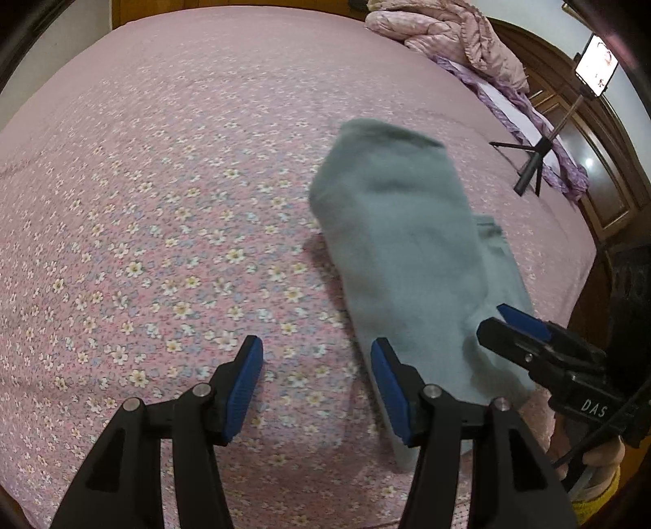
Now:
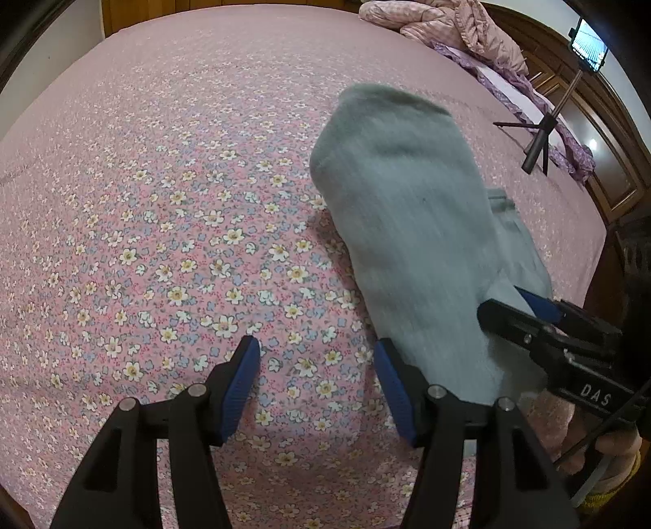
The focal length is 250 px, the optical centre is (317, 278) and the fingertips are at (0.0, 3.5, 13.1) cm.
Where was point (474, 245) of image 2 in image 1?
[457, 273]
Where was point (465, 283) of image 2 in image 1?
[447, 308]
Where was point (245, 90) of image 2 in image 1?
[249, 104]
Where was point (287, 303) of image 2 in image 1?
[283, 321]
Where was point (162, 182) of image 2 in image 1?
[168, 197]
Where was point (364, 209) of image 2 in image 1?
[356, 241]
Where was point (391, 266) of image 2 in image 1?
[378, 294]
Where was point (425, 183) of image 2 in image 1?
[414, 217]
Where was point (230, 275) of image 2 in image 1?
[231, 293]
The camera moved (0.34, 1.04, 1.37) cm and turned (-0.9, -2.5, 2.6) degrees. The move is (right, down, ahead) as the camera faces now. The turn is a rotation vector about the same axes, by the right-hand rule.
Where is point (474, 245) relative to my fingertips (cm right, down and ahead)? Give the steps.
Same point in image 1: (457, 273)
Lens distortion: too large to triangulate
Depth by eye ≈ 12.1 cm
Right of the camera ≈ 8.9 cm
Down from the camera ≈ -1.9 cm
From the fingertips = (right, down, depth) - fingertips = (8.9, -1.9, 12.1) - (0.0, 3.5, 13.1) = (8.9, -5.4, -1.0) cm
Between the fingers? no
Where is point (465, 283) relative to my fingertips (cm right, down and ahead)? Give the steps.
Same point in image 1: (447, 308)
Lens distortion: too large to triangulate
Depth by eye ≈ 11.4 cm
Right of the camera ≈ 7.7 cm
Down from the camera ≈ 0.2 cm
From the fingertips = (right, down, depth) - fingertips = (7.7, 0.2, 11.4) - (0.0, 3.5, 13.1) = (7.7, -3.3, -1.7) cm
Between the fingers? no
